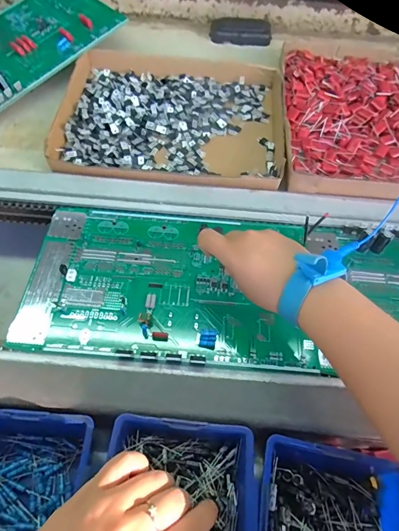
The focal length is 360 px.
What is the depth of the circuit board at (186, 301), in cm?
39.6
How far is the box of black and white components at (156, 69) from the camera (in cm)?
52.1
